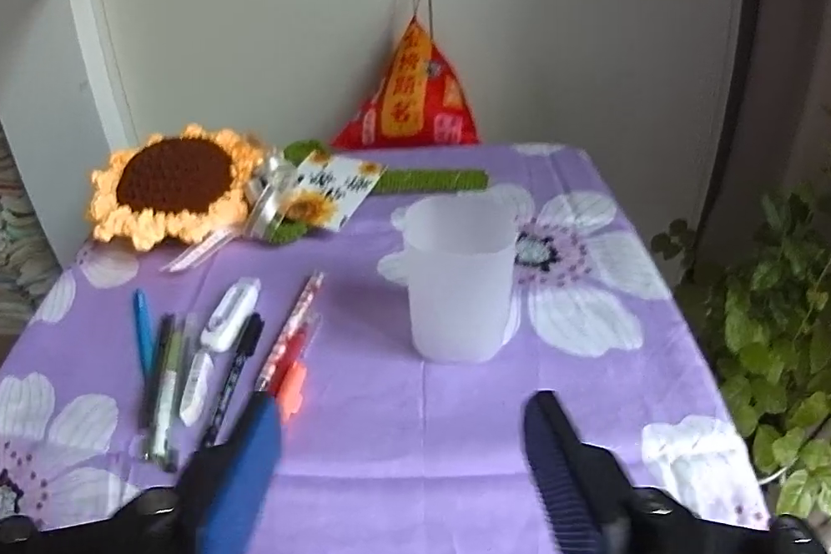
Would the white translucent cup have to shift right in the image to move horizontally toward the crocheted sunflower? Answer: No
If a pan meant to centre the crocheted sunflower went the wrong way, which edge of the view would the crocheted sunflower drift toward, right or left? Answer: Left
